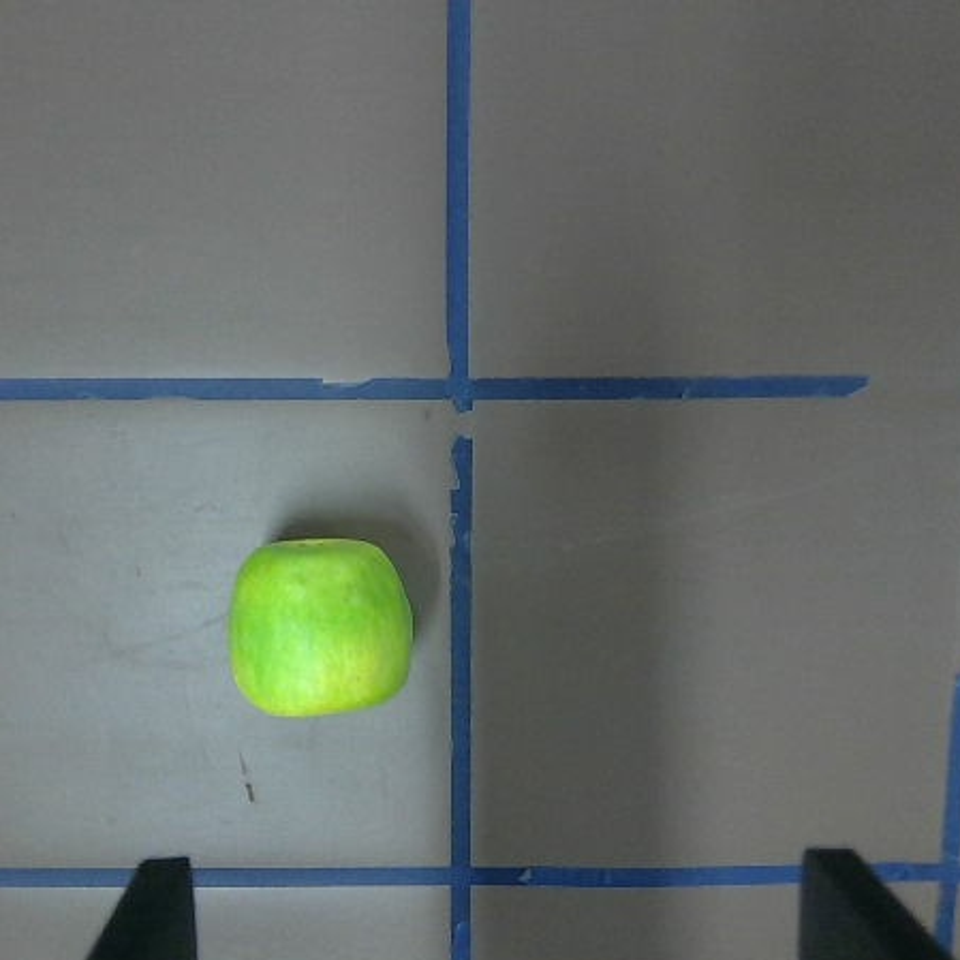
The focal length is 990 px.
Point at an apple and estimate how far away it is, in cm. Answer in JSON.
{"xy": [319, 621], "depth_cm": 40.2}
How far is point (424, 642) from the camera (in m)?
0.472
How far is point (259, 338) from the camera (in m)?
0.448
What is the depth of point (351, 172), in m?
0.435
